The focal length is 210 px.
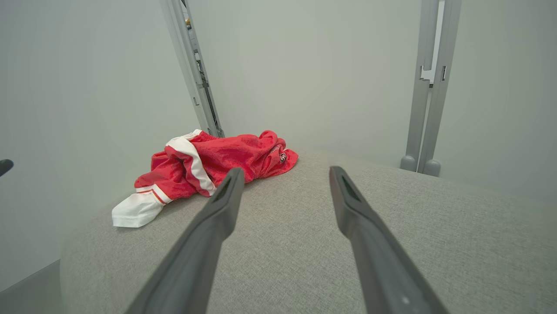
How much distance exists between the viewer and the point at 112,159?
783 millimetres

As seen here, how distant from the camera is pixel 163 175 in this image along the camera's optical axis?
1.278ft

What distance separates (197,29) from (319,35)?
0.706 meters

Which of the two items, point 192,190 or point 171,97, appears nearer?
point 192,190

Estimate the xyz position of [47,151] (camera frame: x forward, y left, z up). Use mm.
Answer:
(650, 735, 15)

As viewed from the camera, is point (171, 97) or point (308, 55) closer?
point (308, 55)

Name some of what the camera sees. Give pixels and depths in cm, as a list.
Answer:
- garment [208, 168]: 38.5 cm

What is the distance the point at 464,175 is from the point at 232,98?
3.289 feet

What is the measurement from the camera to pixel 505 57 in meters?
0.450

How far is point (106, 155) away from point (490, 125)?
1.183m

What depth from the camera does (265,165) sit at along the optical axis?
0.404m

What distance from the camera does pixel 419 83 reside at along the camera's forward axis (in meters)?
0.583

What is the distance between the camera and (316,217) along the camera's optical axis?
30.1cm

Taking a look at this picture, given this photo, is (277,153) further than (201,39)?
No

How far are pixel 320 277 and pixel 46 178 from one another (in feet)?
2.984

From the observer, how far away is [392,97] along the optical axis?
0.641m

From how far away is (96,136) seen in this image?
0.737 metres

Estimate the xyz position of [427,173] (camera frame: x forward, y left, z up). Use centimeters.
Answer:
(65.9, -45.8, -5.5)
